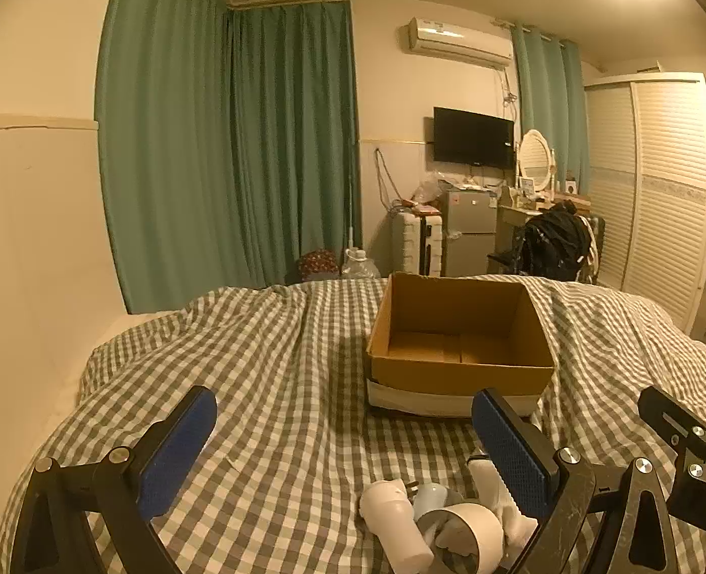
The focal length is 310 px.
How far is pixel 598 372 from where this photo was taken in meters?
0.329

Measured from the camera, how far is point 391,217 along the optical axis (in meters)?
2.322

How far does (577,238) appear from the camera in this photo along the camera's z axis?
1266mm

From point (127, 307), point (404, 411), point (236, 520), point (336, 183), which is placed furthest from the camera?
point (336, 183)

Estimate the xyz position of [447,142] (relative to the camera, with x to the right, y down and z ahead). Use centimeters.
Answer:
(73.7, -113.2, 216.5)

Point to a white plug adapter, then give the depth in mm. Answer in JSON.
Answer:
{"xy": [394, 526], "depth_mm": 201}

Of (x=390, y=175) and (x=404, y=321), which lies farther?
(x=390, y=175)

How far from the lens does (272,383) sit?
37.3cm

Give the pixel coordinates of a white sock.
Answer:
(487, 481)

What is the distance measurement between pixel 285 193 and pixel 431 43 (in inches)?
67.03

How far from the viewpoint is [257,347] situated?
0.381 m

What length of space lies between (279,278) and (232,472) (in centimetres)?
237.3

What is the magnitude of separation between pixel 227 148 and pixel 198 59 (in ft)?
2.582

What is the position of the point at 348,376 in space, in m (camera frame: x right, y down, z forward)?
(-0.007, 0.128, 0.433)

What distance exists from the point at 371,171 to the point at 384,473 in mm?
2252

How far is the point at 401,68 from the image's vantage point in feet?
6.554

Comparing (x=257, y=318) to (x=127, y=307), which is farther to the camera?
(x=127, y=307)

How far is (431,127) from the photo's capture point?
2.168 m

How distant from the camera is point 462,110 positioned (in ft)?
6.783
